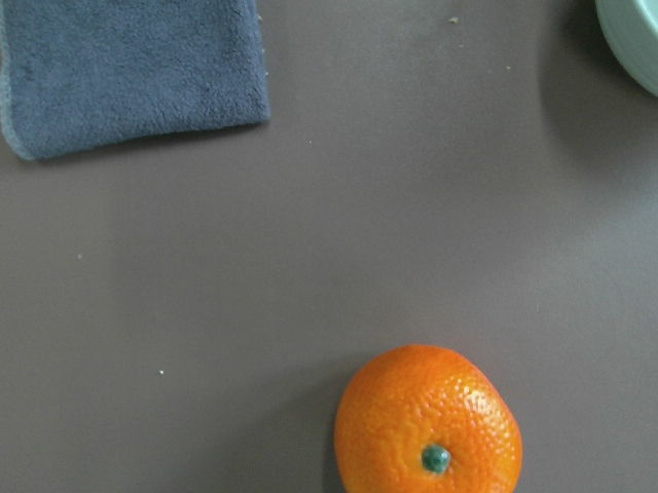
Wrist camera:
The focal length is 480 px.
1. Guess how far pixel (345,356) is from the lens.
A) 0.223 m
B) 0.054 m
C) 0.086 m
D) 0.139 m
A)
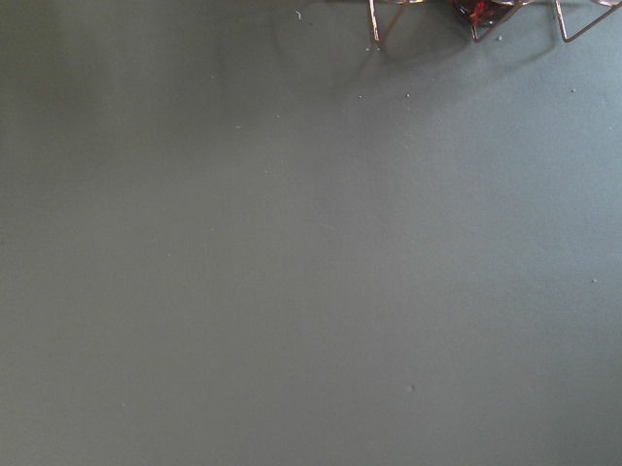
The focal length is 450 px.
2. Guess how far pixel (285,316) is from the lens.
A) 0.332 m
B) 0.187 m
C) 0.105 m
A)
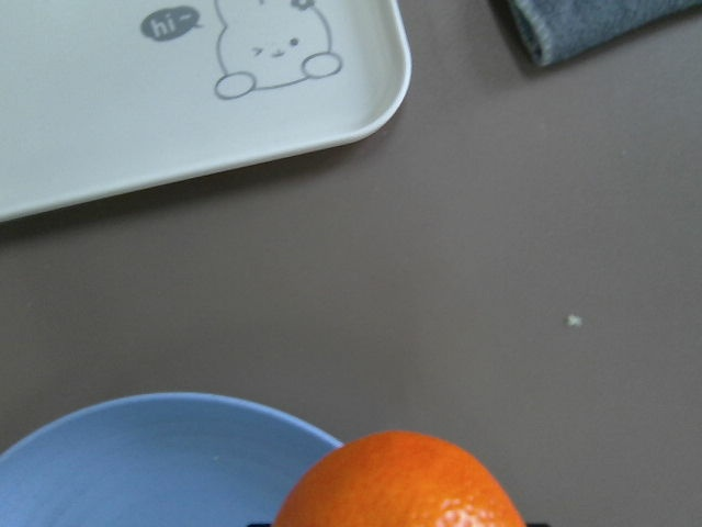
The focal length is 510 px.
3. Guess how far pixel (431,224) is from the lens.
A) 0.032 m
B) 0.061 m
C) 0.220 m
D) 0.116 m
C)
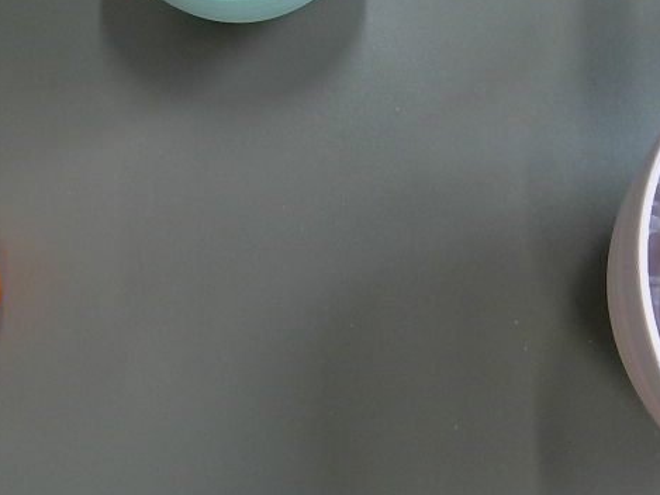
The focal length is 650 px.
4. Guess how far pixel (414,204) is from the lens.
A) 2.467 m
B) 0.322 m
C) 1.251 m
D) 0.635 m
B)
